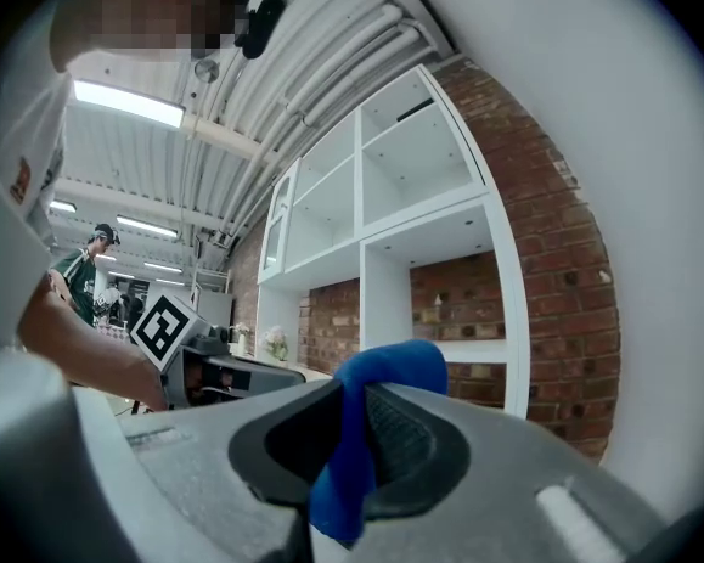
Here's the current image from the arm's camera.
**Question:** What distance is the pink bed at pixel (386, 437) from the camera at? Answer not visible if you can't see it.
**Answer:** not visible

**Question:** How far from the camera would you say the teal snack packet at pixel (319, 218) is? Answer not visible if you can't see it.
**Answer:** not visible

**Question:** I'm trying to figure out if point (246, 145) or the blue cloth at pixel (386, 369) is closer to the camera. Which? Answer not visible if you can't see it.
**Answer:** The blue cloth at pixel (386, 369).

